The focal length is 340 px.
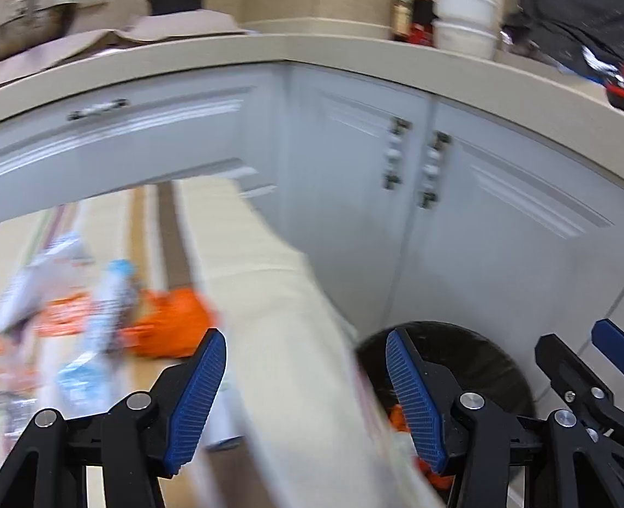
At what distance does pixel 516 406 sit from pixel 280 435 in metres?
0.372

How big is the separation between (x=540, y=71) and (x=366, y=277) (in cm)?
71.9

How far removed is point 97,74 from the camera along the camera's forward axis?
1.492ft

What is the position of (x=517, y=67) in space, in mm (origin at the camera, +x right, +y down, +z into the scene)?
(564, -508, 691)

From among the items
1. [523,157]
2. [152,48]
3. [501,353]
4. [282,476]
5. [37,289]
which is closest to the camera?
[282,476]

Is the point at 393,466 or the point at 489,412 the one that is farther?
the point at 393,466

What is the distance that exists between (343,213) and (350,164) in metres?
0.112

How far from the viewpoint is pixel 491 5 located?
0.597m

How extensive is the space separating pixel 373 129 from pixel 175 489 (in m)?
0.553

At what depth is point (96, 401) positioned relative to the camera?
14.9 cm

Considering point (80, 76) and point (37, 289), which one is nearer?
point (37, 289)

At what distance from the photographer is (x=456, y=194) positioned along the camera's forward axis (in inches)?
17.57

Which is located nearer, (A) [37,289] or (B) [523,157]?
(A) [37,289]

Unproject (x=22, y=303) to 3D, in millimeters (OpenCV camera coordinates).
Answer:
(-234, 40, 195)

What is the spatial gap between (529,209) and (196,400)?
41.5cm

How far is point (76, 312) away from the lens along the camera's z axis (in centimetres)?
21.0

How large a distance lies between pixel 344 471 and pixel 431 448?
10.3 centimetres

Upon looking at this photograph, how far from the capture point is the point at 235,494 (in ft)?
0.443

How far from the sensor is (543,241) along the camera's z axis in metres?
0.347

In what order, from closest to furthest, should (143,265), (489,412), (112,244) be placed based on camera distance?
(489,412), (143,265), (112,244)

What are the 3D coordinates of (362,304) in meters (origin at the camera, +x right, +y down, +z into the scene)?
(0.114, 0.114, 0.752)

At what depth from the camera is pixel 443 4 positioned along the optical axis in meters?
0.649

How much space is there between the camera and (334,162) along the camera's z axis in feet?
2.191
